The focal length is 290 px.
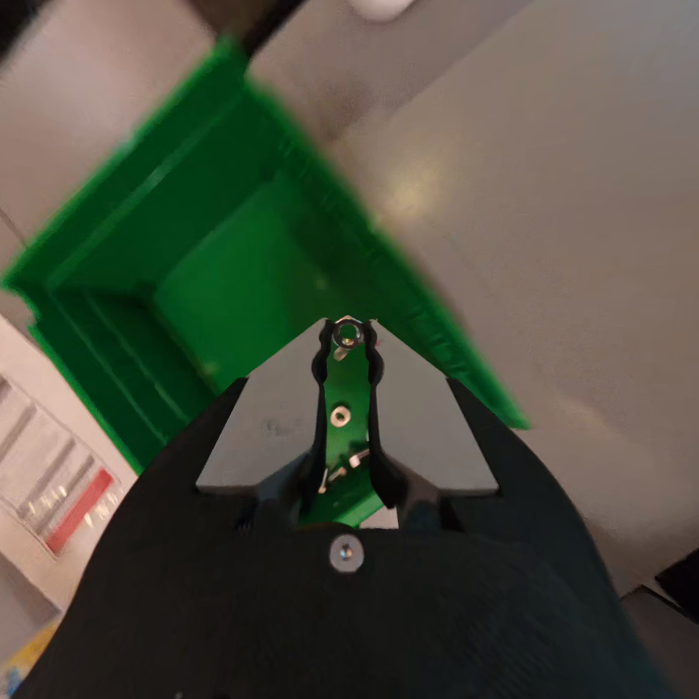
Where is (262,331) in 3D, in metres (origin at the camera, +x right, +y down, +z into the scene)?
(-0.083, -0.017, 0.278)

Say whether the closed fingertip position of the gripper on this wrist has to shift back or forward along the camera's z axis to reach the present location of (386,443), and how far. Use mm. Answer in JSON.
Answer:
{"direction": "back", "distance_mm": 79}

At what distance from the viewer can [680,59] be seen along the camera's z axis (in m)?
0.229

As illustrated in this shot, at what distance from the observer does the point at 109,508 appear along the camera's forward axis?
1.028 ft

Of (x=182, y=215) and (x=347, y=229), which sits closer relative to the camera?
(x=347, y=229)

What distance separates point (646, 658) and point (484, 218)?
27.4 cm

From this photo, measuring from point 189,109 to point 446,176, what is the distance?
0.197 metres

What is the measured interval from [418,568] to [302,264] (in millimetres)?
256

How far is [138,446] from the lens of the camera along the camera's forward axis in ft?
0.654

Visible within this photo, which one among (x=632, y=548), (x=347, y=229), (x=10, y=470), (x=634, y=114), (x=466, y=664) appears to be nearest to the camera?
(x=466, y=664)

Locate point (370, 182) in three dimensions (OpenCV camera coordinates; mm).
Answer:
(19, -149, 262)

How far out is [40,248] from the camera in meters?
0.192

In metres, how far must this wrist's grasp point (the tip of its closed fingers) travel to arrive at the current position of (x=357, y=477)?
0.175

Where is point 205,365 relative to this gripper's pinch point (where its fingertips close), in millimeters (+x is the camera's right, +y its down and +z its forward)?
(-141, 30, 134)

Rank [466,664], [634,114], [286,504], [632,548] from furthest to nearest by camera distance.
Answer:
[632,548]
[634,114]
[286,504]
[466,664]

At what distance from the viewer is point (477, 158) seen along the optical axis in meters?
0.251

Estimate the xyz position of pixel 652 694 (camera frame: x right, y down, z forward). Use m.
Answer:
(0.041, 0.046, 0.039)

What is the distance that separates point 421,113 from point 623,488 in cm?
36.9

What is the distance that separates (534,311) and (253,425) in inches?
10.30

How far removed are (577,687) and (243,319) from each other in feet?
0.934

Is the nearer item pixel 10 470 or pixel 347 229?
pixel 347 229

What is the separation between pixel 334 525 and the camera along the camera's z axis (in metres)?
0.230

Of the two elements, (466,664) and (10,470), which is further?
(10,470)

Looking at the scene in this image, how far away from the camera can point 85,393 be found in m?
0.194

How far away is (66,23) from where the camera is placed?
0.922 feet

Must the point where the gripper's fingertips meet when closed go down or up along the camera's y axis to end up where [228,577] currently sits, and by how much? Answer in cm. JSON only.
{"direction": "down", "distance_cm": 5.1}

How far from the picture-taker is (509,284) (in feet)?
0.838
